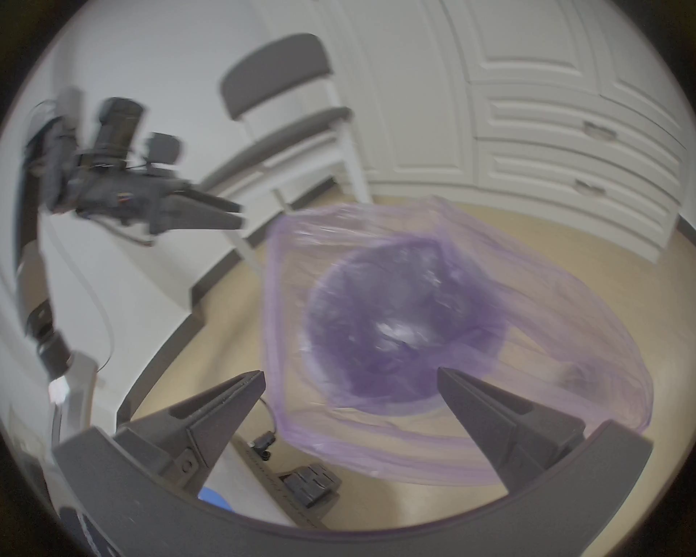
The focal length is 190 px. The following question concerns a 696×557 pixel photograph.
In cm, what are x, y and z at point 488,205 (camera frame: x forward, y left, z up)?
(59.4, -55.1, 28.7)

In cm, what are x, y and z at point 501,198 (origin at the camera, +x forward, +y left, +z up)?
(53.8, -56.7, 29.6)

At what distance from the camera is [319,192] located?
1249 mm

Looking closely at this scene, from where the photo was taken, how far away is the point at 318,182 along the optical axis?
1.22 meters

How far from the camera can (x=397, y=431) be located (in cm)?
28.2

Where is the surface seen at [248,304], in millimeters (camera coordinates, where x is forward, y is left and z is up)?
(706, 402, -102)

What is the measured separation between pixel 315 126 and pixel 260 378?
13.69 inches

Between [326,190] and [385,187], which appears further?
[326,190]

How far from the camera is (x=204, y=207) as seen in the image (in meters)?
0.13

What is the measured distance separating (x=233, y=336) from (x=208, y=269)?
1.797 feet

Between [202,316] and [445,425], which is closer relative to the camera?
[445,425]

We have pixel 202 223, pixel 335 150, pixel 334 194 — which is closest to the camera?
pixel 202 223

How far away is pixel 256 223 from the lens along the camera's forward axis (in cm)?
103.7

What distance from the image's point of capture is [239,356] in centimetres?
53.3

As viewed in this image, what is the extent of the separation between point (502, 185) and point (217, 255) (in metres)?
1.36

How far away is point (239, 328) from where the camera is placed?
2.045 ft

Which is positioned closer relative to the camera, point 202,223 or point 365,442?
point 202,223

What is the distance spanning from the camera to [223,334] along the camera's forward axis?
63.4 centimetres

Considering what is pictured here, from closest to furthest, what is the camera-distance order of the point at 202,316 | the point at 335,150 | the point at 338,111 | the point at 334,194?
1. the point at 338,111
2. the point at 335,150
3. the point at 202,316
4. the point at 334,194

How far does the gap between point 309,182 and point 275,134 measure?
1010mm

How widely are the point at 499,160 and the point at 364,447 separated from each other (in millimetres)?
859

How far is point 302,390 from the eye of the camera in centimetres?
39.7

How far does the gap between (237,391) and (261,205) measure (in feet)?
3.85
